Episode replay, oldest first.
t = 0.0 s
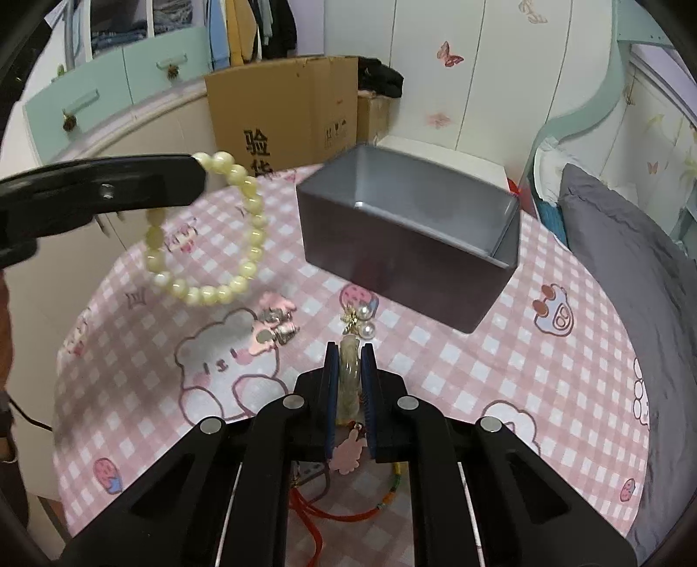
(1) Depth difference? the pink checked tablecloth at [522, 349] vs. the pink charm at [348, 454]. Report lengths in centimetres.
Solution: 4
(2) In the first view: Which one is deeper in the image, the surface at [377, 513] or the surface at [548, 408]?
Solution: surface at [548, 408]
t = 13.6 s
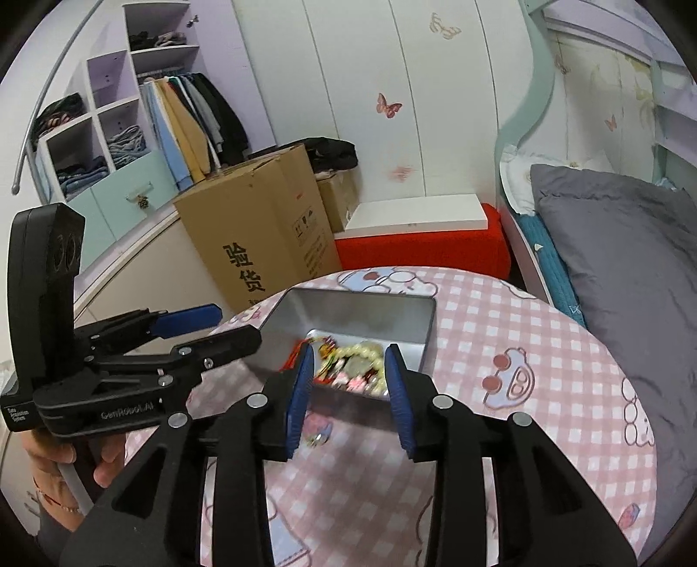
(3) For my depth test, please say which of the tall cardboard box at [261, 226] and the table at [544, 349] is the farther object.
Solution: tall cardboard box
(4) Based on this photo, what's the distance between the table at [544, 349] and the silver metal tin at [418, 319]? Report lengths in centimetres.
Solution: 13
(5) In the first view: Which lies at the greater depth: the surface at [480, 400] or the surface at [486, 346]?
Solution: surface at [486, 346]
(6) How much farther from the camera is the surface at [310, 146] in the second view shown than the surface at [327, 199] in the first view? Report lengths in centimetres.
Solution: 83
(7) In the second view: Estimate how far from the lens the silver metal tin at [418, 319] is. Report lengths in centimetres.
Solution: 23
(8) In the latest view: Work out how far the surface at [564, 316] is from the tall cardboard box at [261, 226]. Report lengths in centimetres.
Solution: 78
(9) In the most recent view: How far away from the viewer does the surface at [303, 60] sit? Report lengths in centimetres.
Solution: 95
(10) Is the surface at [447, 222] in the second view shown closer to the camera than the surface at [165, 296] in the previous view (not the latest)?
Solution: no
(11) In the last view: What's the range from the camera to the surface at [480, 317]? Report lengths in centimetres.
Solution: 25
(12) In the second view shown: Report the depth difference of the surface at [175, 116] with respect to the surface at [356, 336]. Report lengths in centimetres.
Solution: 51
